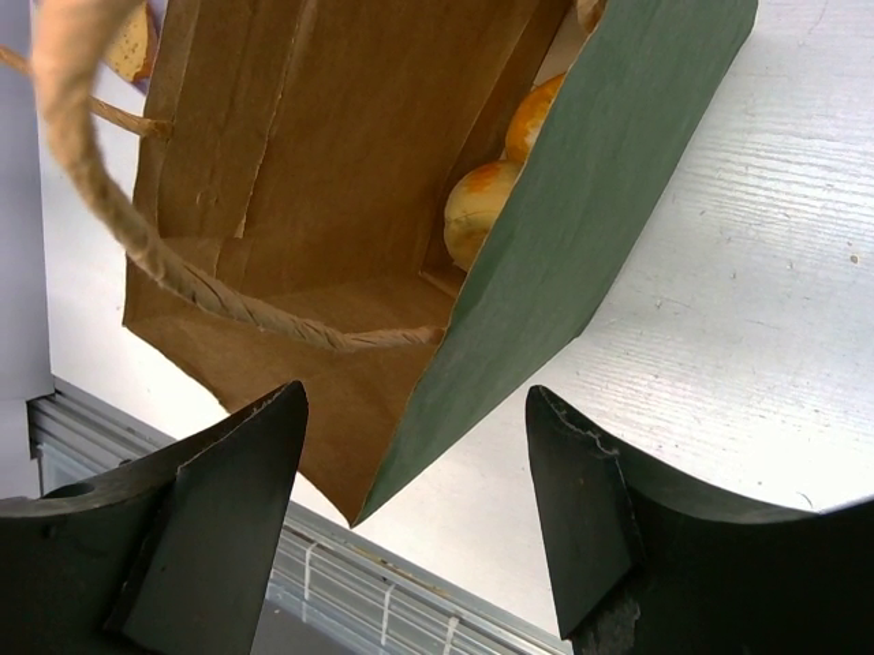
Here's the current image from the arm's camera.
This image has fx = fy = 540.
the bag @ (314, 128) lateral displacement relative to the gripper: left 4.5 cm
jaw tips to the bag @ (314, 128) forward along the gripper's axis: 12.3 cm
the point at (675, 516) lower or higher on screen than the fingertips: lower
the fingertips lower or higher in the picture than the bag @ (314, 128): lower
